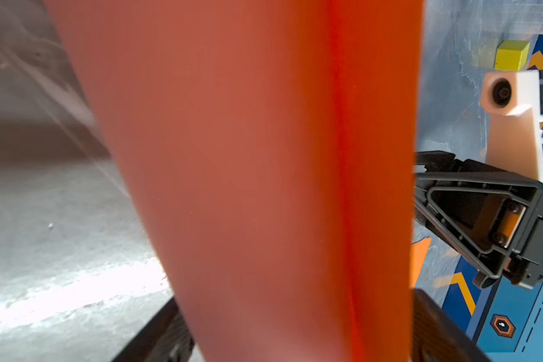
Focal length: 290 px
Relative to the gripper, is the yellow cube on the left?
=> no
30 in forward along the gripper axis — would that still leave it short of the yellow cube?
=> no
